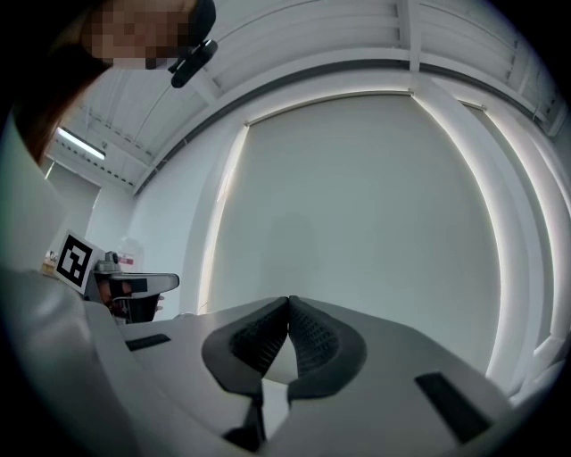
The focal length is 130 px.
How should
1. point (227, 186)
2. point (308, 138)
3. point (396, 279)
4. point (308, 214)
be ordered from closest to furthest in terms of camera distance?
point (396, 279) → point (308, 214) → point (308, 138) → point (227, 186)

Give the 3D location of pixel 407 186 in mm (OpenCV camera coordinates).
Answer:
(559, -198, 493)

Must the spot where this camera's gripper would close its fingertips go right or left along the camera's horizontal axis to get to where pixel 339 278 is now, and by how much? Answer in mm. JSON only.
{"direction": "right", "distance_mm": 209}

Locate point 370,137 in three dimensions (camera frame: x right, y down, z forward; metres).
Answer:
(0.501, -0.559, 0.645)

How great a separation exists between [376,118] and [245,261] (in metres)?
1.25

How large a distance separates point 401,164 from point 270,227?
0.76m

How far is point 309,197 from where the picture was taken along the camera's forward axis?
0.66m

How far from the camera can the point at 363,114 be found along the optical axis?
72.2cm

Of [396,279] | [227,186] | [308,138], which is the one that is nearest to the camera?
[396,279]

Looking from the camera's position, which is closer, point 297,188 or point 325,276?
point 325,276

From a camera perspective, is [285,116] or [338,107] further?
[285,116]

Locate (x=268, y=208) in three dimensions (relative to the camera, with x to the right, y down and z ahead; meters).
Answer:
(-0.107, -0.115, 0.728)

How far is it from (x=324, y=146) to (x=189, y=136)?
188.6 cm

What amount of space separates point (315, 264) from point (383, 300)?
298mm

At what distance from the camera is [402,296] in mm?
378

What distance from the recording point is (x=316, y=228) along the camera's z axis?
59.3 centimetres

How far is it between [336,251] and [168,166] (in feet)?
8.21

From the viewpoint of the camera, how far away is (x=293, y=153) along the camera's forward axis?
2.652 ft

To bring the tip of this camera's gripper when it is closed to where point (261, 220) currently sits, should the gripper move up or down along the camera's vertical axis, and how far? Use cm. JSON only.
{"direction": "up", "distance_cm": 10.3}

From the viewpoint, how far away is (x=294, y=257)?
58.2 cm

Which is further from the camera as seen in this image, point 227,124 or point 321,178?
point 227,124

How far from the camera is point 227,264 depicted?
2.314 feet

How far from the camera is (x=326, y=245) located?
55.0cm

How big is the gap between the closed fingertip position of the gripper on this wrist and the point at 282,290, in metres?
0.49

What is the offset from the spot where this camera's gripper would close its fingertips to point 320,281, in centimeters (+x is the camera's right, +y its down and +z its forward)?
(13.9, 15.5, 40.3)

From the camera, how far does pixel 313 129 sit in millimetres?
826

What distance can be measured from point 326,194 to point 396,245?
15.21 inches
